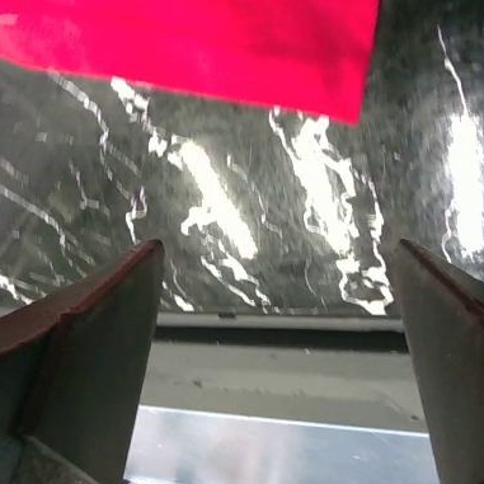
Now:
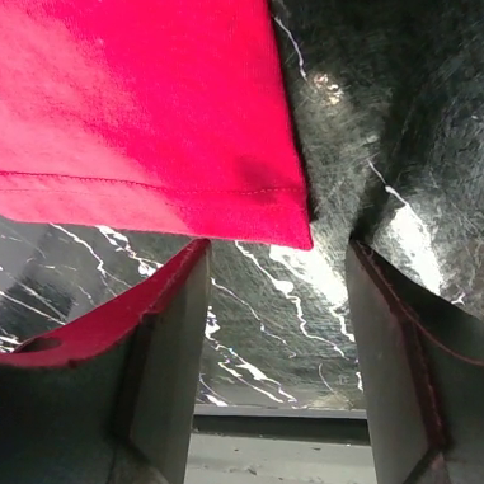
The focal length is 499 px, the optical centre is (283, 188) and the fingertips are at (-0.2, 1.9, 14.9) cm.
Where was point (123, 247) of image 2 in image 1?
[139, 116]
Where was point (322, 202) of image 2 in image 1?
[376, 74]
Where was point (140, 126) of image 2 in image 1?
out of view
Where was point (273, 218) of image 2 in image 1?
[327, 86]
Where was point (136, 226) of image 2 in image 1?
[168, 86]
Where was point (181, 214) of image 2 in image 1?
[226, 74]
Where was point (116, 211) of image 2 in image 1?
[150, 65]
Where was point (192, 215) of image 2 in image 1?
[239, 77]
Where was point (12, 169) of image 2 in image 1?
[41, 1]
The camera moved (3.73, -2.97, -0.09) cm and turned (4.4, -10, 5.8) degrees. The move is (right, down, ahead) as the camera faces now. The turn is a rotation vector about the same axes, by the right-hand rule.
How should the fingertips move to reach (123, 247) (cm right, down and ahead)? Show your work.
In image 1: (139, 116)
Lens distortion: small
Without the rotation = (139, 116) rotated by (-4.4, 10, -5.8) degrees = (226, 167)
Disparity in x = 226 − 123 = 103 px
Pixels from centre = 226 − 283 = -57 px
Depth = (focal length × move right − pixels from centre × move ahead) / disparity = (499 × 3.73 − (-57) × (-0.09)) / 103 = (1861.27 − 5.13) / 103 = 1856.14 / 103 = 18.0 cm
Right of the camera = (x − centre x) × depth / focal length = (123 − 283) × 18.0 / 499 = -5.8 cm
Down from the camera = (y − centre y) × depth / focal length = (247 − 188) × 18.0 / 499 = 2.1 cm
From the fingertips = (right, down, depth) − fingertips = (-5.8, 2.1, 18.0) − (-0.2, 1.9, 14.9) = (-5.6, 0.2, 3.1) cm
Is that point where the fingertips would close? no
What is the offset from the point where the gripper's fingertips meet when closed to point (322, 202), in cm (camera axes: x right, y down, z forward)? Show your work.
In image 1: (376, 74)
Lens distortion: small
Without the rotation = (376, 74) rotated by (-4.4, 10, -5.8) degrees = (457, 96)
Disparity in x = 457 − 322 = 135 px
Pixels from centre = 457 − 283 = 174 px
Depth = (focal length × move right − pixels from centre × move ahead) / disparity = (499 × 3.73 − 174 × (-0.09)) / 135 = (1861.27 − (-15.66)) / 135 = 1876.93 / 135 = 13.9 cm
Right of the camera = (x − centre x) × depth / focal length = (322 − 283) × 13.9 / 499 = 1.1 cm
Down from the camera = (y − centre y) × depth / focal length = (202 − 188) × 13.9 / 499 = 0.4 cm
From the fingertips = (right, down, depth) − fingertips = (1.1, 0.4, 13.9) − (-0.2, 1.9, 14.9) = (1.3, -1.5, -1.0) cm
Is that point where the fingertips would close? maybe
